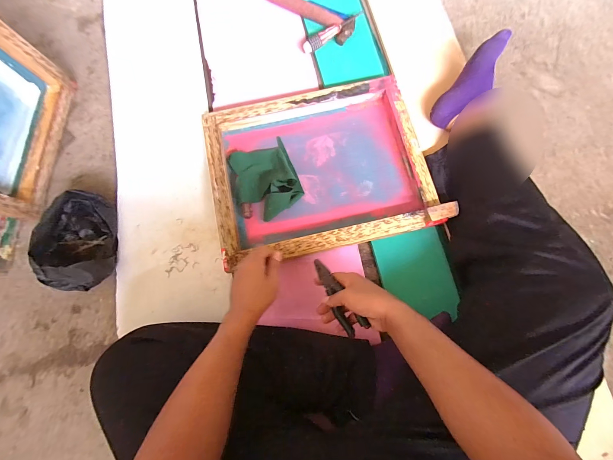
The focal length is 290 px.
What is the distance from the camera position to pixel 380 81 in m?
0.69

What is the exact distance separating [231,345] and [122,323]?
31.8 centimetres

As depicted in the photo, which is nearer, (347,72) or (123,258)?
(123,258)

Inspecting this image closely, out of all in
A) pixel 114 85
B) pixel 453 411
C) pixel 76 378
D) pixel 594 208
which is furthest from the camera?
pixel 114 85

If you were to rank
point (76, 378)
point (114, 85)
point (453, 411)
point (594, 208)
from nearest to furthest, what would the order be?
point (453, 411) → point (76, 378) → point (594, 208) → point (114, 85)

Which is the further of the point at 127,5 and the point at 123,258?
the point at 127,5

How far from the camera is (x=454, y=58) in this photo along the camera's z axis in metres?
0.72

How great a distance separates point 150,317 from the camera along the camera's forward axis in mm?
601

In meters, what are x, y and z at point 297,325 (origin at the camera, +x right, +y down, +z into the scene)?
(-0.018, 0.190, 0.571)

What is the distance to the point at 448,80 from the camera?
706mm

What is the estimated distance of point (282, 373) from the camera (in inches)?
21.01

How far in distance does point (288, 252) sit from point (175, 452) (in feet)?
1.17

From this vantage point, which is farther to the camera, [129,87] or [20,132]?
[129,87]

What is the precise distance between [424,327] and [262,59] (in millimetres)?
723

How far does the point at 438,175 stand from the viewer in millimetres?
653

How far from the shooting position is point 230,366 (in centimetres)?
40.0

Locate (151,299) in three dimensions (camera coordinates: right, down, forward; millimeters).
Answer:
(-327, 146, 605)

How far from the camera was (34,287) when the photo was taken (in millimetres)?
635

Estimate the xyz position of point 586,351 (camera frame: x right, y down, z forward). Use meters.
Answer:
(0.381, 0.165, 0.391)

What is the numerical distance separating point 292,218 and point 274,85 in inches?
14.08

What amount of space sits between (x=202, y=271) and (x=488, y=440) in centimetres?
53.8

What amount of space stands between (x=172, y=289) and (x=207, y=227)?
15.0 cm

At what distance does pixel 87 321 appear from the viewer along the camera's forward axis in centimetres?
60.6
